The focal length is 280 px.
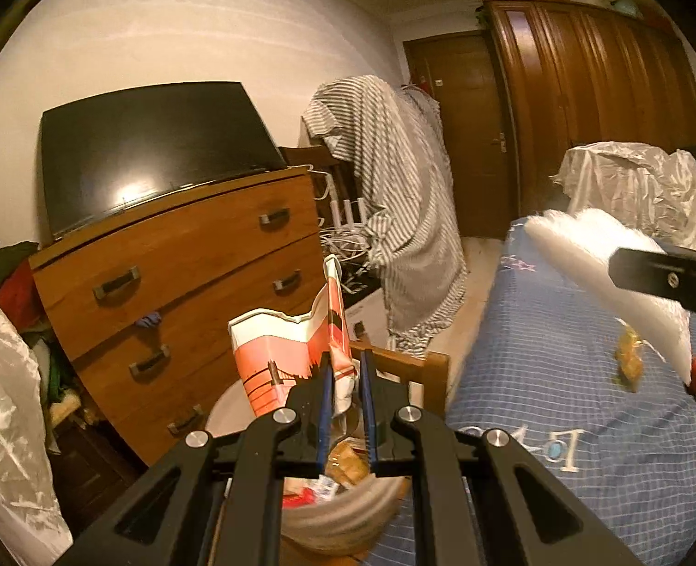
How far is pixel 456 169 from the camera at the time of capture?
2.366 metres

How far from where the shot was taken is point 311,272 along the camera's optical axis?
879mm

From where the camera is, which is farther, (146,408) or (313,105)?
(313,105)

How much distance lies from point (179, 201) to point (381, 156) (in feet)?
3.330

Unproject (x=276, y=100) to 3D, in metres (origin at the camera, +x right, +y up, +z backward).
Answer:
(-0.350, 0.901, -1.151)

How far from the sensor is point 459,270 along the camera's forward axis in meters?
1.590

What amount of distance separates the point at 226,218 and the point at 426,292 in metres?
0.978

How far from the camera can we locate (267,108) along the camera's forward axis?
3.675 feet

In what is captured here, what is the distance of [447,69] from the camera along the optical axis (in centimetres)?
199.2

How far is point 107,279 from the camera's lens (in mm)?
395

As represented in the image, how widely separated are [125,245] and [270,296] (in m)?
0.418

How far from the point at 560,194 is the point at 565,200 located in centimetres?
13.0

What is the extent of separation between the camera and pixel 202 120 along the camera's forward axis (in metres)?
0.783

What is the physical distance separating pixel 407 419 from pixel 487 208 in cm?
273.2

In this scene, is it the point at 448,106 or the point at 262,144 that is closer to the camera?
the point at 262,144

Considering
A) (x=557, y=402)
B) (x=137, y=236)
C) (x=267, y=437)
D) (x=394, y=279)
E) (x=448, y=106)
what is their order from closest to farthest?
1. (x=267, y=437)
2. (x=557, y=402)
3. (x=137, y=236)
4. (x=394, y=279)
5. (x=448, y=106)

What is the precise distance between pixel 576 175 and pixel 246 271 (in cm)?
166.6

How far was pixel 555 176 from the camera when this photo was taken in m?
1.406

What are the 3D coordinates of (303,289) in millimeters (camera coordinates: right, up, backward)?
(-137, -19, -862)

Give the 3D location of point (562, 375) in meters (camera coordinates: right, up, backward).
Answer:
(0.307, -0.129, -0.302)

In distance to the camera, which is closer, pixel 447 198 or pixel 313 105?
pixel 313 105

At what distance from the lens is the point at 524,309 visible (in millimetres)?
472

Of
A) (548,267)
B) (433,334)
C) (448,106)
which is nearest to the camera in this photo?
(548,267)
